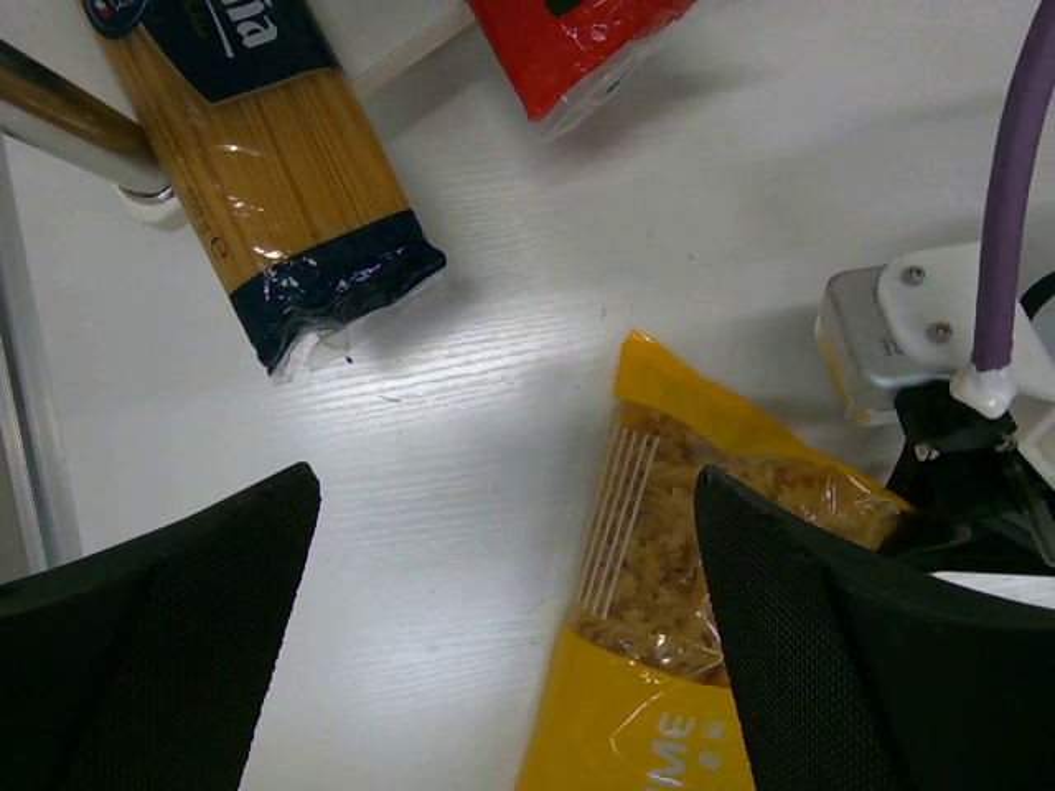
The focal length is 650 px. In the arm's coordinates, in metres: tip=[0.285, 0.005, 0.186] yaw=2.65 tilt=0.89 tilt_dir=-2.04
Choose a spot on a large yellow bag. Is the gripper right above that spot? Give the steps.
Large yellow bag: pixel (635, 712)
Going straight down, the gripper lands at: (524, 436)
Gap right in the image ≈ 0.050 m
Gap up in the image ≈ -0.117 m
Image right, in the arm's axes = (cos(yaw), sin(yaw)) = (cos(2.65), sin(2.65)) = (-0.882, 0.472)
Image up, in the arm's axes = (-sin(yaw), cos(yaw)) = (-0.472, -0.882)
Move = gap right · image right + gap up · image up = 0.050 · (-0.882, 0.472) + (-0.117) · (-0.472, -0.882) = (0.011, 0.127) m
New position = tip + move = (0.285, 0.005) + (0.011, 0.127) = (0.296, 0.132) m
Distance to move = √(0.011² + 0.127²) = 0.127 m
Lined up (within 0.02 m)? 0.127 ≥ 0.02, so no
